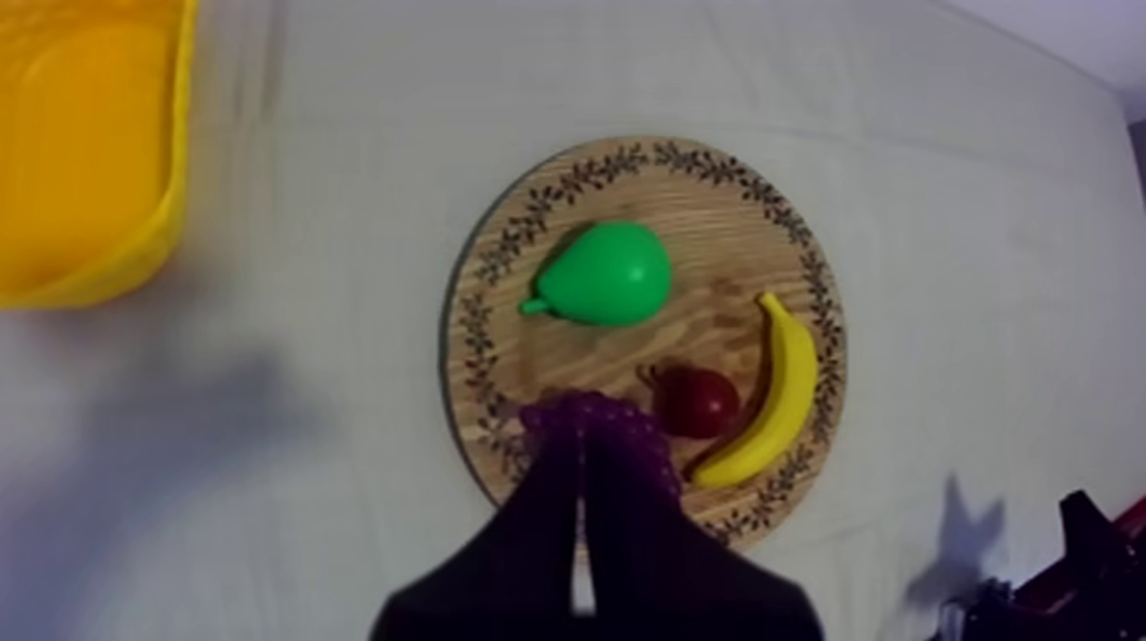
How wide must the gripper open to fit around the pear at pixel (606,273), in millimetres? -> about 87 mm
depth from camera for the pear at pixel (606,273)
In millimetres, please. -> about 418 mm
